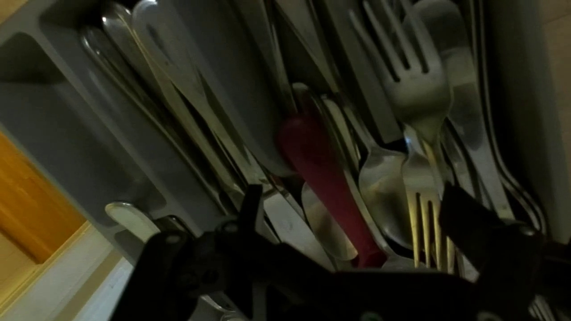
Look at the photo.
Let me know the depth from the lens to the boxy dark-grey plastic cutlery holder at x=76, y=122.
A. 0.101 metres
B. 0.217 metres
B. 0.217 metres
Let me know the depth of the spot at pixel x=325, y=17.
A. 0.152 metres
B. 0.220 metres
A. 0.152 metres
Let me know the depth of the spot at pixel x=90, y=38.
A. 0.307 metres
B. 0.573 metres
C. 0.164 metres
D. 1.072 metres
C. 0.164 metres
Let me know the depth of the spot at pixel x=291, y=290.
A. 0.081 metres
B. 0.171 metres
A. 0.081 metres
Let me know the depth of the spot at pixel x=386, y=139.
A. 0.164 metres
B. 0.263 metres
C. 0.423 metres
A. 0.164 metres
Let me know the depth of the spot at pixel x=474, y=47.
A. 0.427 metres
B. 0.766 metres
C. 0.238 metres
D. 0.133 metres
D. 0.133 metres
